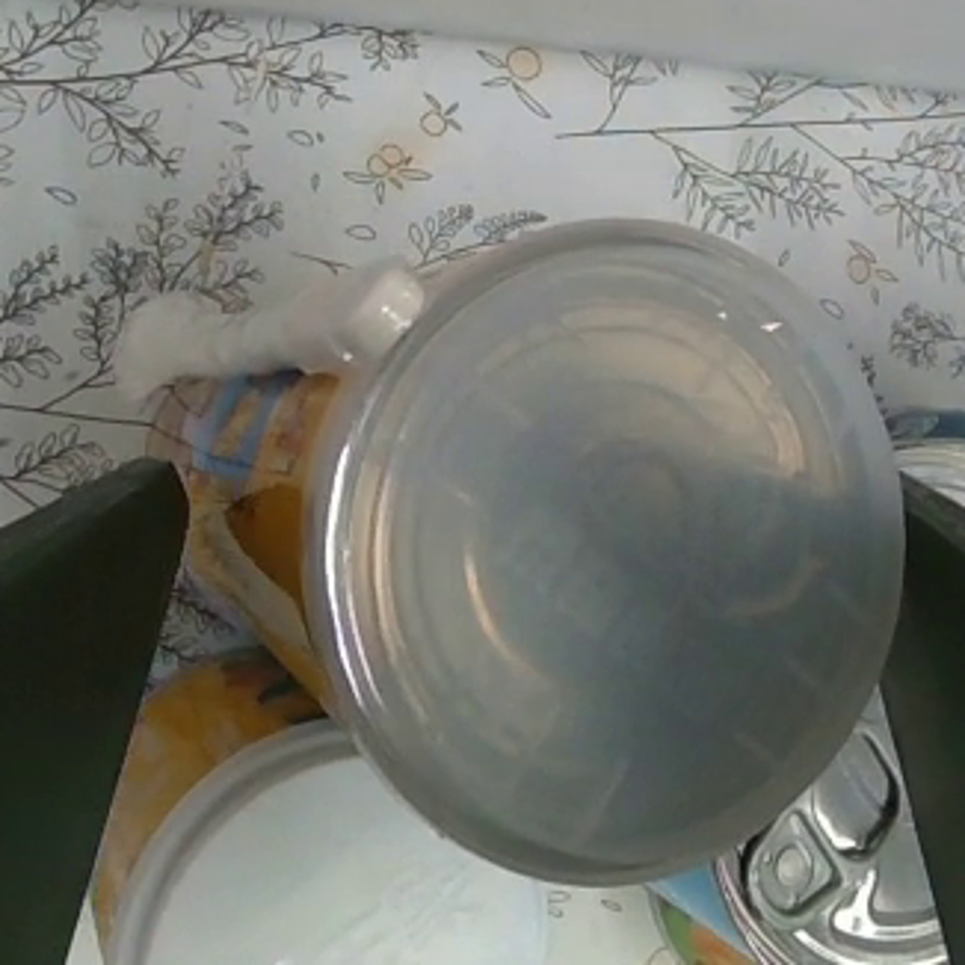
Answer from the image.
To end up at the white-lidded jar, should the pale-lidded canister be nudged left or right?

left

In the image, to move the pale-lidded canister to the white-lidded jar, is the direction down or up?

down

